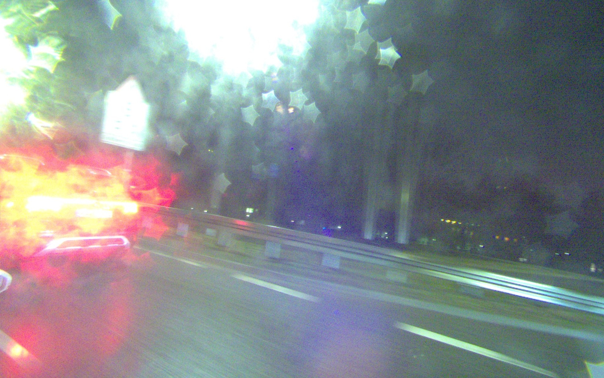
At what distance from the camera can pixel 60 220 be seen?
3970 mm

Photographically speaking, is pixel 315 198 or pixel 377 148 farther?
pixel 315 198

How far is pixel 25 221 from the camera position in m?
3.87

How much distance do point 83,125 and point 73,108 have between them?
0.49 metres

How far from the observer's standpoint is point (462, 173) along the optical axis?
68798 mm

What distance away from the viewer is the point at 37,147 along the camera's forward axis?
4108 cm

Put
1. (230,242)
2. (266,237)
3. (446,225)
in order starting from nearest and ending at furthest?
(266,237), (230,242), (446,225)

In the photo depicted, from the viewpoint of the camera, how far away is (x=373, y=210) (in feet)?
58.1

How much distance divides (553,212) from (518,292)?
2672 inches

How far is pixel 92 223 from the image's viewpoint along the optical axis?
4305 mm

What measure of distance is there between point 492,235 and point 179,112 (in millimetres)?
59218

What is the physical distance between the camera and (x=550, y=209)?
59.2 m

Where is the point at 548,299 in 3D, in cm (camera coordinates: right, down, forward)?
(449, 179, 568)

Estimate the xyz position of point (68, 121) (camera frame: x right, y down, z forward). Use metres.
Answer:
(-7.06, -2.21, 9.35)

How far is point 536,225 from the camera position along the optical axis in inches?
2445

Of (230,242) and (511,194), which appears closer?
(230,242)

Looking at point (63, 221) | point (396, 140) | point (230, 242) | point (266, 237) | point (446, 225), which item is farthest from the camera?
point (446, 225)

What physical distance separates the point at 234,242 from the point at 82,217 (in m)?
4.48

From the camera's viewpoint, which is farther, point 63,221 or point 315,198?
point 315,198

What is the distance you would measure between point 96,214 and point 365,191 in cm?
1514

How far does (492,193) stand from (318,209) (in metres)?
31.8

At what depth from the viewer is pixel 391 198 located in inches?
760

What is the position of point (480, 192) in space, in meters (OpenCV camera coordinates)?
(42.62, -1.04, 74.77)
